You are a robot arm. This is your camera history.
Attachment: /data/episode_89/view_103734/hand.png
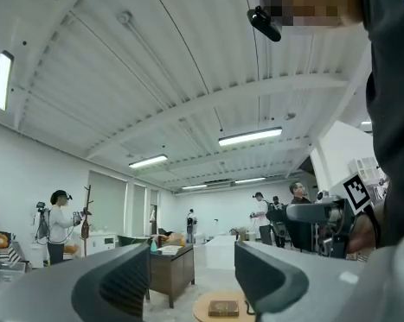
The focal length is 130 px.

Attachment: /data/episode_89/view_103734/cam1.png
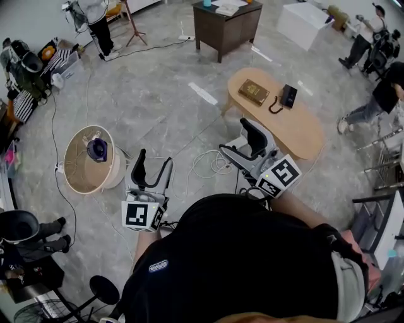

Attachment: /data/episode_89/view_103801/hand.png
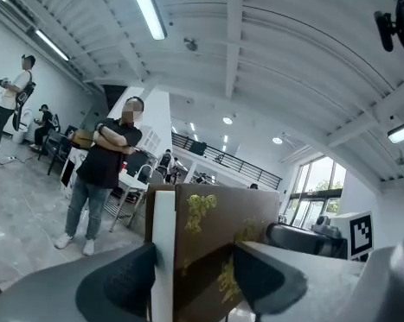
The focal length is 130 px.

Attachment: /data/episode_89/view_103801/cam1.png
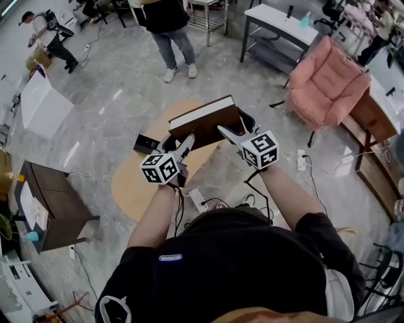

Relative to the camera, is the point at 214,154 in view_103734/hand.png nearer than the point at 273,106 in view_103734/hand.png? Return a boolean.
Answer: false
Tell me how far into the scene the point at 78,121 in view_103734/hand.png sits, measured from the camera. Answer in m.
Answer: 1.83
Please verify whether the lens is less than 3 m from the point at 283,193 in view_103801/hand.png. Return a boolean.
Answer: false
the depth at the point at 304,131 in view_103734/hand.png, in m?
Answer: 2.72
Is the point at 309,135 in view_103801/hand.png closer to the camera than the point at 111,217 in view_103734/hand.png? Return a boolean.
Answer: true
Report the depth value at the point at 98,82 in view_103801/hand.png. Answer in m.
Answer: 3.06
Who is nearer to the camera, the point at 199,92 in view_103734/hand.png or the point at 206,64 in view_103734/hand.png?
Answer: point at 206,64 in view_103734/hand.png
